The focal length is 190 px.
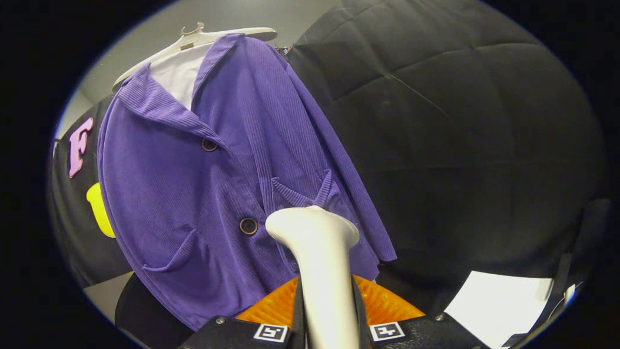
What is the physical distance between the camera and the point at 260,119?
0.787 ft

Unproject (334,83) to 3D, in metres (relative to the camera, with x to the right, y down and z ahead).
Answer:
(0.095, -0.460, 0.757)

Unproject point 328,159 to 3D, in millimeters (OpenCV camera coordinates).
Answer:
(26, -25, 271)

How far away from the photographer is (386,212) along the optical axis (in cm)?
68.7

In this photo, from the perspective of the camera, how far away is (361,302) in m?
0.084

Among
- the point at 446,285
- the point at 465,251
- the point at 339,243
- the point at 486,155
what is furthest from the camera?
the point at 446,285

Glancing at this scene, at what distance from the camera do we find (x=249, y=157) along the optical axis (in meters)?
0.228

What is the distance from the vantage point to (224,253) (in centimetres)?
20.0

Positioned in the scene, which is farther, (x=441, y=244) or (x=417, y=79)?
(x=441, y=244)

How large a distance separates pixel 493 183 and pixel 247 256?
57.6cm

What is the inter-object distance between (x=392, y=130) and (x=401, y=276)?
2.255 feet

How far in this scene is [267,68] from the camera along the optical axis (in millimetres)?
252

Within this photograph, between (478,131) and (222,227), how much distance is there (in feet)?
1.907

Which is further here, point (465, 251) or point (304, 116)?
point (465, 251)

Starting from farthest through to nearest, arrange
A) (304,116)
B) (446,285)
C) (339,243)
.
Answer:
(446,285)
(304,116)
(339,243)

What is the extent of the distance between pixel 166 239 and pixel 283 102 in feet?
0.852

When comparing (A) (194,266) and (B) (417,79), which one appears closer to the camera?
(A) (194,266)

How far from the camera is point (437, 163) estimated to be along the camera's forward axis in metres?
0.466

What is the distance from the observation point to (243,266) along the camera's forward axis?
18.7 centimetres

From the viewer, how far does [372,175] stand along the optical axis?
2.312ft

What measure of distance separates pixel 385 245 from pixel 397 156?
1.345 feet

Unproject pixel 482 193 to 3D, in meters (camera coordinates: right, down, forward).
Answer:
(0.465, 0.044, 0.366)

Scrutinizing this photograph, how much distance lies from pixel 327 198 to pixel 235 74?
248 millimetres
